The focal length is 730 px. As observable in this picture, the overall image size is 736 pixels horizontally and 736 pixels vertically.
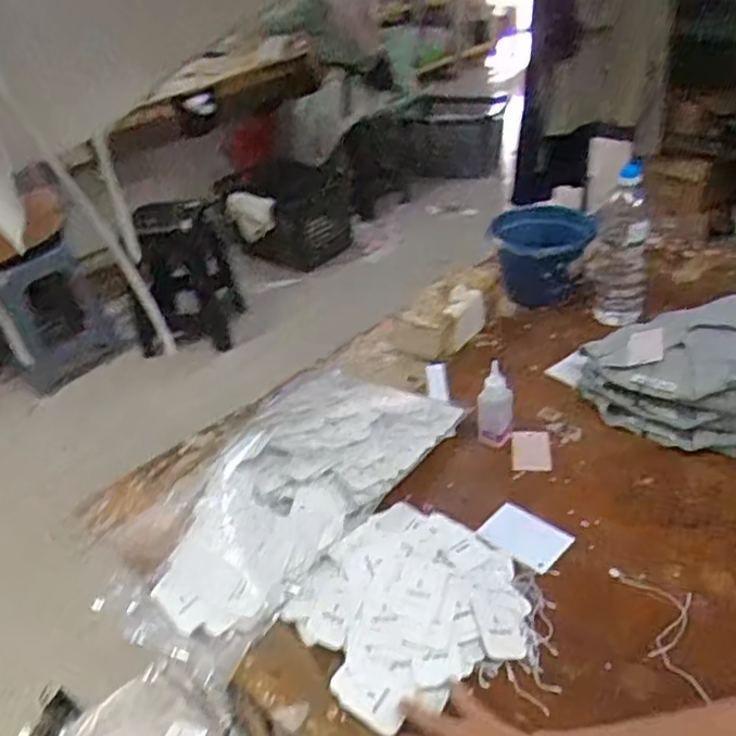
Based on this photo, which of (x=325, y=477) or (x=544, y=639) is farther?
(x=325, y=477)

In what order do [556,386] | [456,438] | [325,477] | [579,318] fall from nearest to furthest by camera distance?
[325,477] → [456,438] → [556,386] → [579,318]

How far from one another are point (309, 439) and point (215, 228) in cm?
169.3

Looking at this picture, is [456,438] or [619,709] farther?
[456,438]

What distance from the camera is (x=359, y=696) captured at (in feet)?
2.380

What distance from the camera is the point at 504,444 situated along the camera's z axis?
1.020 metres

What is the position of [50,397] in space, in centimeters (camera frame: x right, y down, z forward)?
(-111.6, 10.5, 257.1)

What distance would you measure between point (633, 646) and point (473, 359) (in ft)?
1.852

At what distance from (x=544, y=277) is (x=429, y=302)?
24.3 cm

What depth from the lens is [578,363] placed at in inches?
44.19

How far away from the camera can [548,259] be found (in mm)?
1256

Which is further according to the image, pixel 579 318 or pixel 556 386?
pixel 579 318

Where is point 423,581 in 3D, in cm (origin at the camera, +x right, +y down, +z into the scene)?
(6.2, 23.5, 80.7)

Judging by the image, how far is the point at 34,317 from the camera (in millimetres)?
2357

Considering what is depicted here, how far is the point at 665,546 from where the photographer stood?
861mm

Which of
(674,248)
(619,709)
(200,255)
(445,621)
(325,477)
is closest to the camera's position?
(619,709)

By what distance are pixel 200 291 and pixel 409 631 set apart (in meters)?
1.982

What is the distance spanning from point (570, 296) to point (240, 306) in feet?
5.255

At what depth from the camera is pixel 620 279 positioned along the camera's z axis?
124.6 centimetres

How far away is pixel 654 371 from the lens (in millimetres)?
997

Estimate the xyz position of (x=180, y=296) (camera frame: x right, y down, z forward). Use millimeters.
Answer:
(-658, -250, 2571)

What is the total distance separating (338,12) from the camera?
237.5cm

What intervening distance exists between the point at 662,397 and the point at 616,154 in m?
1.881
